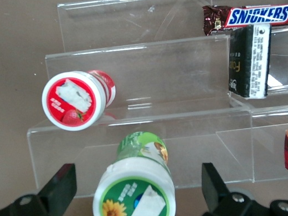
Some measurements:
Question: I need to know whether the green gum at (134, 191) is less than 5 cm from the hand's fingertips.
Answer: yes

